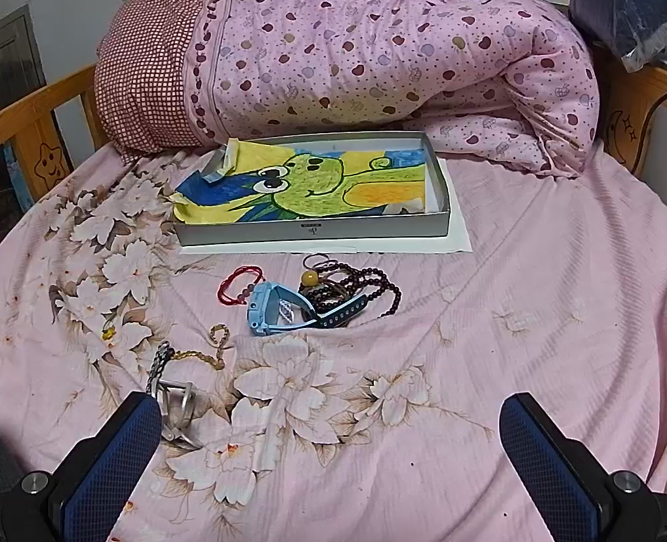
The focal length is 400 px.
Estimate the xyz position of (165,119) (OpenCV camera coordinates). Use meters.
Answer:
(-0.308, -0.280, 0.660)

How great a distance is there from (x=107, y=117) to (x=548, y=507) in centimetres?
85.7

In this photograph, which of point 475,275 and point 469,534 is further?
point 475,275

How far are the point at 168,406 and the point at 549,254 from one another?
0.42 m

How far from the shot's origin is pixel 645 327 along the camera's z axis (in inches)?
11.89

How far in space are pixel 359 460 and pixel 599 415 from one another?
0.19 m

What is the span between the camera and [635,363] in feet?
0.91

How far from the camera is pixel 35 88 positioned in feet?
4.04

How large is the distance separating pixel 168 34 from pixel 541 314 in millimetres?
755

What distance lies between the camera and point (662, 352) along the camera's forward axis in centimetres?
27.5

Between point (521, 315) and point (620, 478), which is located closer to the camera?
point (620, 478)

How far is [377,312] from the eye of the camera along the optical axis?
1.280 ft

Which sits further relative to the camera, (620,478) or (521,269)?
(521,269)

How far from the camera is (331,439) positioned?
0.29 m

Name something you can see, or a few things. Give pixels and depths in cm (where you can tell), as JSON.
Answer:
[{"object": "black-and-white strand", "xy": [158, 369]}, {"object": "red cord bracelet", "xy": [241, 283]}, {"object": "grey tray", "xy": [311, 233], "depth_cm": 48.0}, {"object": "gold chain", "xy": [216, 361]}, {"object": "blue watch", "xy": [281, 314], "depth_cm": 38.2}]

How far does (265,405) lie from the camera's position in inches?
12.39

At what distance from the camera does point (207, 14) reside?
61.8 centimetres

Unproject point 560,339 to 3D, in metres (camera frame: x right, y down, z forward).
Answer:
(0.207, 0.061, 0.322)
